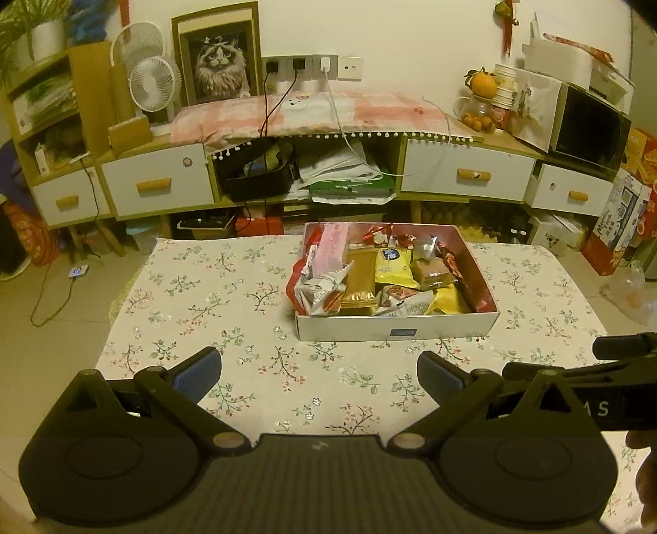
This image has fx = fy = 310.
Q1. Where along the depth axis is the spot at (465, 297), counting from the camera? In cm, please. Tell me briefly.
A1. Roughly 35.6 centimeters.

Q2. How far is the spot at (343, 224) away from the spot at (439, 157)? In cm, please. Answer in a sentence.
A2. I get 55.8 centimeters.

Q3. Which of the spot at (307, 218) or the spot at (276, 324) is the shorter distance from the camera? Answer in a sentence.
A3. The spot at (276, 324) is closer.

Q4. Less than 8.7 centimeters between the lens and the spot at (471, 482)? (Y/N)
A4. Y.

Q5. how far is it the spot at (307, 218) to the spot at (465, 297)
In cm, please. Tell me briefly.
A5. Best guess: 64.6 centimeters.

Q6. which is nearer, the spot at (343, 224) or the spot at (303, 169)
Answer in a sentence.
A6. The spot at (343, 224) is closer to the camera.

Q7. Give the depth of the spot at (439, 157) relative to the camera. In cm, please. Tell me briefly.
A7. 78.4 centimeters or so.

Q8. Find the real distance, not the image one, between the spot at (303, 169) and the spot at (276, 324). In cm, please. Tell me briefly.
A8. Approximately 62.7 centimeters.

